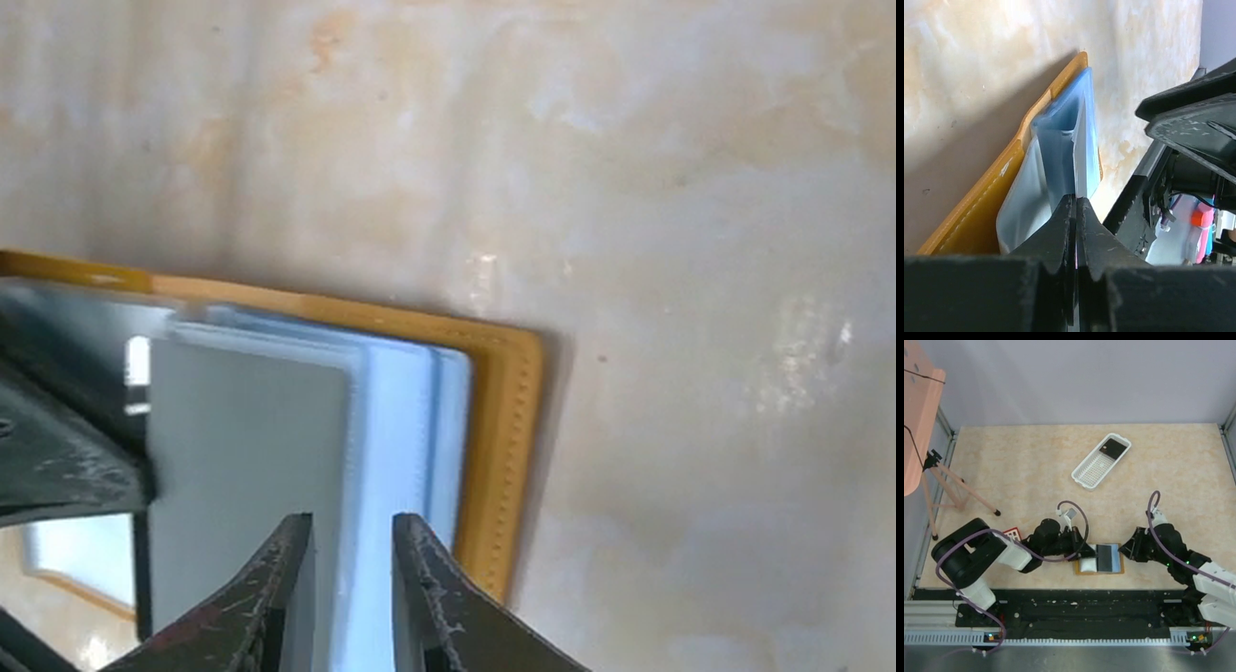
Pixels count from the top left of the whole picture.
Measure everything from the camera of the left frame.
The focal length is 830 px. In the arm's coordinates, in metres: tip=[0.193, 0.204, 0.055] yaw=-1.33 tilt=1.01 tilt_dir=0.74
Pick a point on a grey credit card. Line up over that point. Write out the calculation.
Grey credit card: at (244, 466)
Going straight down, the gripper lands at: (464, 505)
Gap right in the image: about -0.048 m
Gap up in the image: about 0.006 m
Image right, in the arm's axes = (cos(yaw), sin(yaw)) = (cos(-1.33), sin(-1.33)) = (0.238, -0.971)
Image up, in the arm's axes = (-sin(yaw), cos(yaw)) = (0.971, 0.238)
Move = gap right * image right + gap up * image up = -0.048 * (0.238, -0.971) + 0.006 * (0.971, 0.238) = (-0.006, 0.048) m
New position = tip + move = (0.193, 0.204) + (-0.006, 0.048) = (0.187, 0.252) m
Length of the move = sqrt((-0.006)^2 + 0.048^2) = 0.048 m
Lined up to begin with (within 0.02 m)? 0.048 >= 0.02, so no
